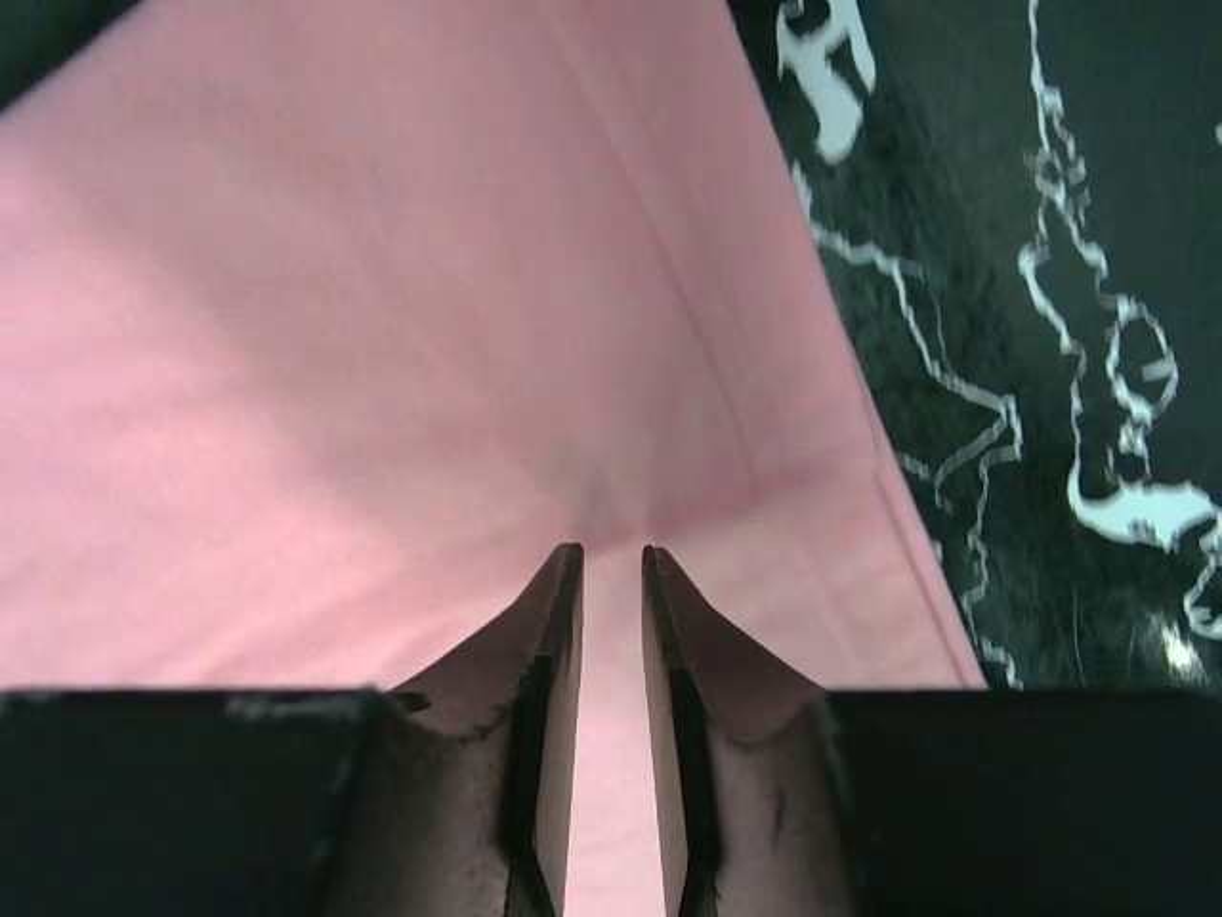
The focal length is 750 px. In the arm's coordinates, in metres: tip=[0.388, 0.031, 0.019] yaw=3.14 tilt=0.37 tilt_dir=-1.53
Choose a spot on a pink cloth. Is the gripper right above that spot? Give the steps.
Pink cloth: pixel (401, 297)
Where the gripper would land: (611, 538)
Gap right in the picture ≈ -0.036 m
Gap up in the picture ≈ 0.053 m
Picture right, in the arm's axes = (cos(yaw), sin(yaw)) = (cos(3.14), sin(3.14)) = (-1.000, 0.002)
Picture up, in the arm's axes = (-sin(yaw), cos(yaw)) = (-0.002, -1.000)
Move = gap right * picture right + gap up * picture up = -0.036 * (-1.000, 0.002) + 0.053 * (-0.002, -1.000) = (0.036, -0.053) m
Goal = tip + move = (0.388, 0.031) + (0.036, -0.053) = (0.424, -0.022) m
Distance to move = sqrt(0.036^2 + (-0.053)^2) = 0.064 m
Lined up (within 0.02 m)? 0.064 >= 0.02, so no
